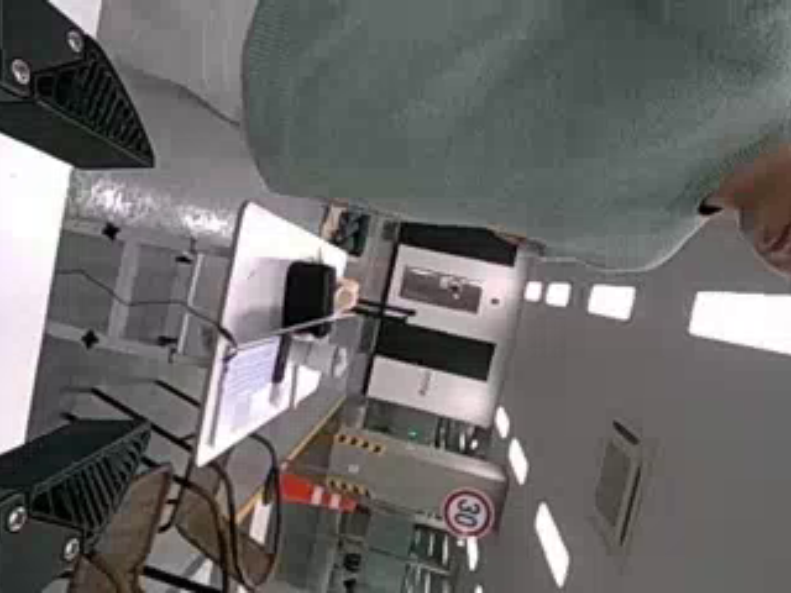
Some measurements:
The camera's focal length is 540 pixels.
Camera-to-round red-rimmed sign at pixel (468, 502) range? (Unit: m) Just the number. 4.69
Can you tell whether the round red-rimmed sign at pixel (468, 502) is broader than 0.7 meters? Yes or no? no
